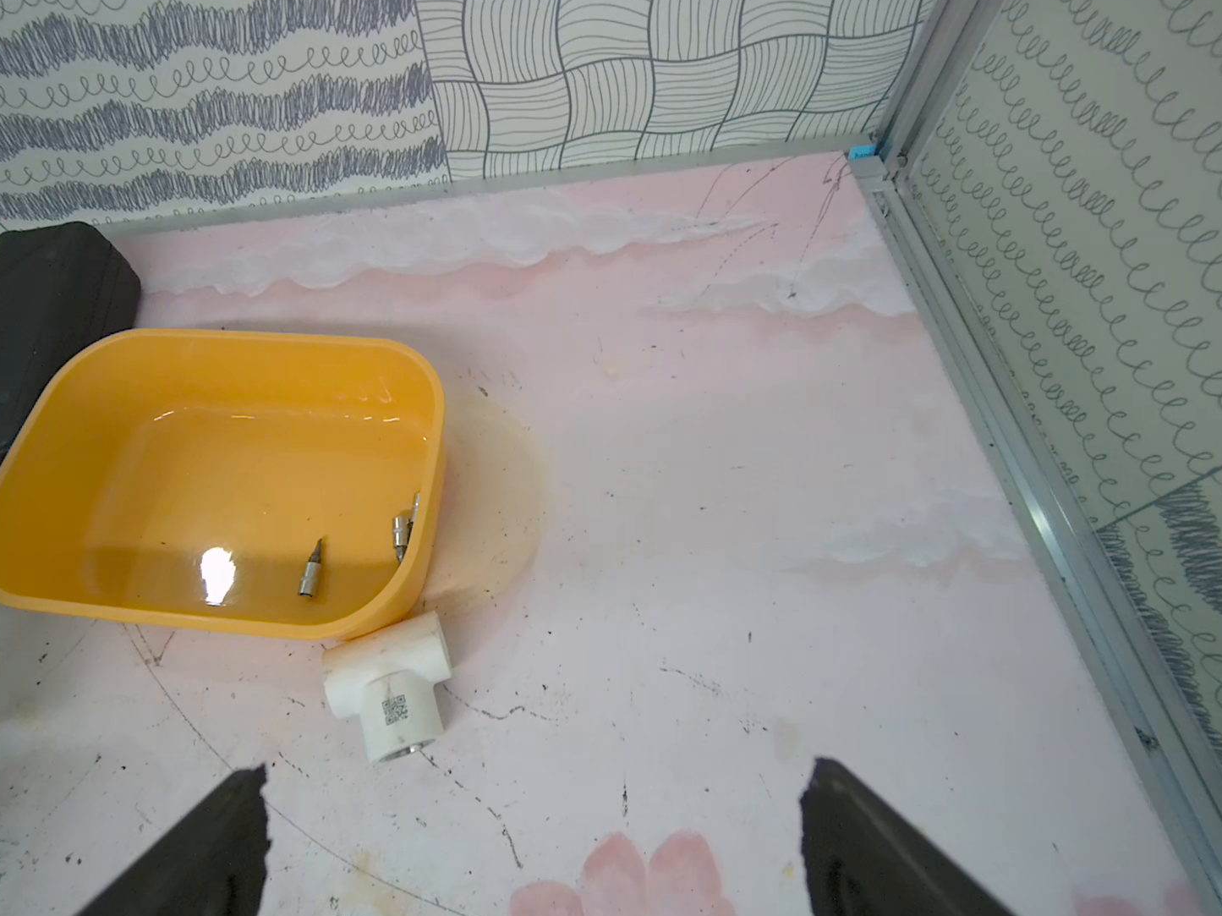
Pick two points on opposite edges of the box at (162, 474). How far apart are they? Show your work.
Actual size ≈ 24.8 cm
Edge pixels: (4, 461), (441, 498)
Apparent size = √((441 − 4)² + (498 − 461)²) = 439 px
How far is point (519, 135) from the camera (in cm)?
48.1
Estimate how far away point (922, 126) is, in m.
0.476
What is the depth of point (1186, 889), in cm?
25.3
